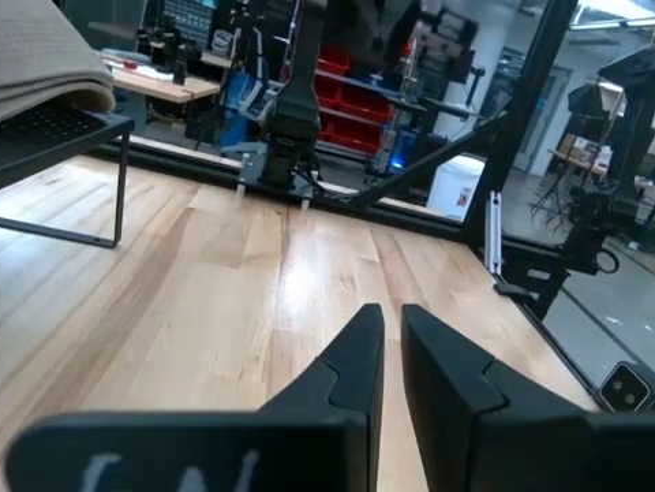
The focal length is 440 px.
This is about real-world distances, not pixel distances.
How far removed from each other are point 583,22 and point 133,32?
13.913 ft

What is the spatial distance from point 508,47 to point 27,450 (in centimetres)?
490.4

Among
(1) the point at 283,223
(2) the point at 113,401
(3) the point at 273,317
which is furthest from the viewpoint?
(1) the point at 283,223

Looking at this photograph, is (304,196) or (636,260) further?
(636,260)

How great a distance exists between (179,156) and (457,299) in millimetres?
527

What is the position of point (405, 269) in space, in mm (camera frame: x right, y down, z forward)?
(113, 34, 628)

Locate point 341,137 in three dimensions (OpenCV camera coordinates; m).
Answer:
(0.164, -1.195, 4.887)

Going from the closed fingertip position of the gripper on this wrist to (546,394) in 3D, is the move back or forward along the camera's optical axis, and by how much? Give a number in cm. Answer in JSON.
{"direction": "back", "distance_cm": 4.8}

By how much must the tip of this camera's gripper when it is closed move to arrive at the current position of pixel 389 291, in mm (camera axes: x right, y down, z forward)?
(61, 37, 441)

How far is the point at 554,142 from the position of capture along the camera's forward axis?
4583 millimetres

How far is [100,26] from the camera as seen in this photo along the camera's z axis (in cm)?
287.8

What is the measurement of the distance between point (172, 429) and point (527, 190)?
15.759 ft

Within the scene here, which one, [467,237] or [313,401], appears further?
[467,237]

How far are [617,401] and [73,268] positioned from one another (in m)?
0.533

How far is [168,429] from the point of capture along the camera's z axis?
0.036 m

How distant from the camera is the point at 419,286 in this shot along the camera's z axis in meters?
0.586

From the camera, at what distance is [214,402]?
1.041 feet

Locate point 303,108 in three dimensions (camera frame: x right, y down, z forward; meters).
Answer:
(-0.036, -0.213, 0.693)

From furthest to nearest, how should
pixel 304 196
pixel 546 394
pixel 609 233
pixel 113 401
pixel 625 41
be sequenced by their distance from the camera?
pixel 625 41 → pixel 609 233 → pixel 304 196 → pixel 113 401 → pixel 546 394

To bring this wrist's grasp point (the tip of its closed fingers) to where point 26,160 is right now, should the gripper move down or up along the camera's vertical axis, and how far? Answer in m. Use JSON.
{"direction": "up", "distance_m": 0.071}

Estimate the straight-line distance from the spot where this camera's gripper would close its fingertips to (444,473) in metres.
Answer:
0.041

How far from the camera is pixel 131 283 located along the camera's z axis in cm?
42.7

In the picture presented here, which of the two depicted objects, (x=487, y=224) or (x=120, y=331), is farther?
(x=487, y=224)

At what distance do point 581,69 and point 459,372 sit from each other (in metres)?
5.459

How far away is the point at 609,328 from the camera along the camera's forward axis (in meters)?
2.916

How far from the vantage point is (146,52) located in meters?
2.744

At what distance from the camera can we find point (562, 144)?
14.346ft
